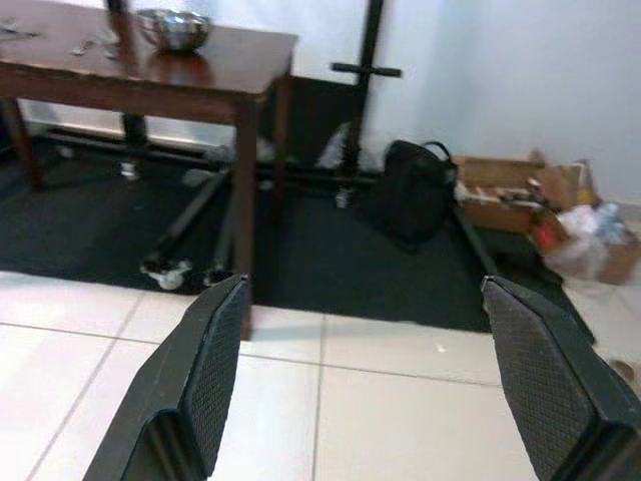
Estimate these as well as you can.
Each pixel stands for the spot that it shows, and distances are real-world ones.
line length the point at (285, 465) to the point at (277, 371): 21.8 cm
line length the point at (305, 362) to the point at (323, 329): 11.9 cm
line length the point at (319, 397) to the point at (123, 328): 52.6 cm
farther item, the point at (243, 122) vs the point at (305, 362): the point at (305, 362)
